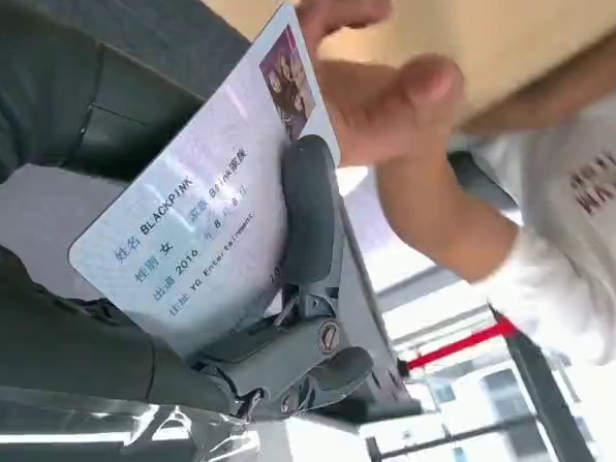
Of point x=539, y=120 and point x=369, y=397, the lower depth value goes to point x=539, y=120.
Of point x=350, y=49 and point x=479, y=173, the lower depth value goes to point x=350, y=49.
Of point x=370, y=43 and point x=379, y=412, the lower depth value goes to point x=370, y=43.
